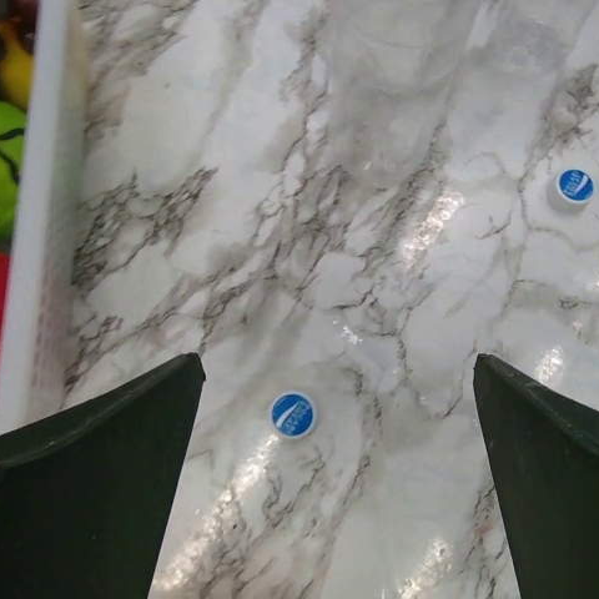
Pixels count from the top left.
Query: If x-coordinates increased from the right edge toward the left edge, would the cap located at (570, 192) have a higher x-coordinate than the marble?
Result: no
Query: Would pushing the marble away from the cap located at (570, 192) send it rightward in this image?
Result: no
